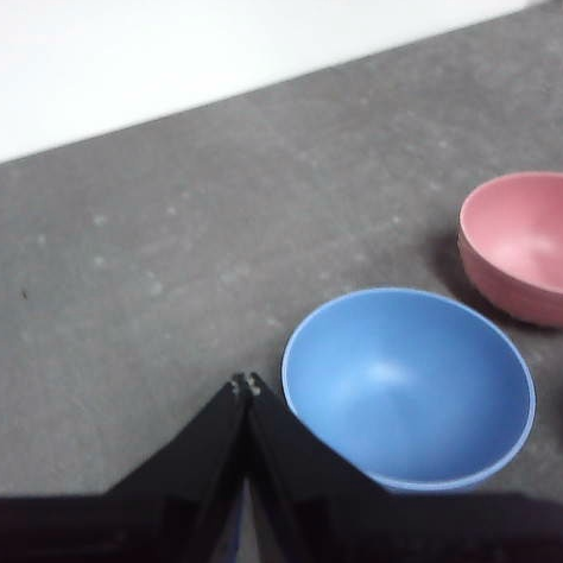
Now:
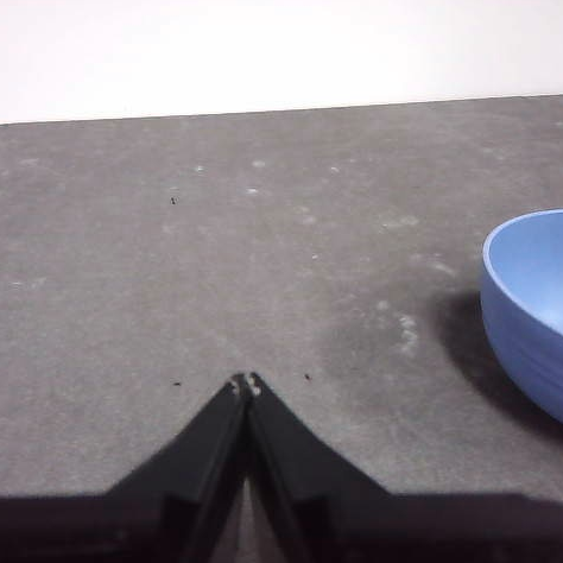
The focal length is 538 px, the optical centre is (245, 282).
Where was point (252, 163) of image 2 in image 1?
[93, 220]
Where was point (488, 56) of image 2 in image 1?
[293, 36]
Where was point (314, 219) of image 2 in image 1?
[161, 286]
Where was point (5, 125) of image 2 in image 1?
out of view
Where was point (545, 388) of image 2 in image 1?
hidden
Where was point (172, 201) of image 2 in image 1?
[23, 294]
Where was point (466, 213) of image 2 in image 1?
[289, 246]
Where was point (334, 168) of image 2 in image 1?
[171, 209]
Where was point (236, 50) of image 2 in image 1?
[47, 86]
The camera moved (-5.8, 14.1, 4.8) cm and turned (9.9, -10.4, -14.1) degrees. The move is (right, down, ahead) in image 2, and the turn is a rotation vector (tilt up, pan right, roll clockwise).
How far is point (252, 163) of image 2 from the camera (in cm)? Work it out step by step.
Same point in image 1: (93, 220)
Lens distortion: small
Without the rotation = (93, 220) rotated by (-9.9, 10.4, 14.1) degrees = (202, 291)
Shift in y = 291 - 163 = 128 px
Pixels from centre = 291 - 282 = 9 px
Depth = (focal length × move down - pixels from centre × move ahead) / shift = (538 × 14.1 - 9 × 4.8) / 128 = (7585.8 - 43.2) / 128 = 7542.6 / 128 = 58.9 cm
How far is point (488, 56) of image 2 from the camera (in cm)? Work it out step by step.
Same point in image 1: (293, 36)
Lens distortion: small
Without the rotation = (293, 36) rotated by (-9.9, 10.4, 14.1) degrees = (435, 163)
Shift in y = 163 - 56 = 107 px
Pixels from centre = 163 - 282 = -119 px
Depth = (focal length × move down - pixels from centre × move ahead) / shift = (538 × 14.1 - (-119) × 4.8) / 107 = (7585.8 - (-571.2)) / 107 = 8157 / 107 = 76.2 cm
